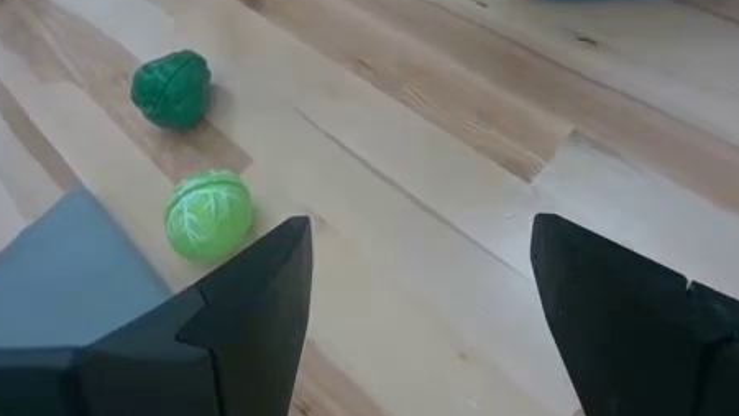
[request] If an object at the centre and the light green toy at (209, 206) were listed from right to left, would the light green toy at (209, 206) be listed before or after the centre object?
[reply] After
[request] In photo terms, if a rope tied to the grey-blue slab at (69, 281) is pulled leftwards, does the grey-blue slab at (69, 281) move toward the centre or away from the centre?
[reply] Away from the centre
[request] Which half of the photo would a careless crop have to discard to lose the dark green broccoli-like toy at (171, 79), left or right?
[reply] Left
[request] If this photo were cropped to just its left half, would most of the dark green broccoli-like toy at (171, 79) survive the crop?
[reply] Yes
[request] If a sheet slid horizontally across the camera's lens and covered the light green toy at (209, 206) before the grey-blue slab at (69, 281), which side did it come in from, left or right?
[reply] Right
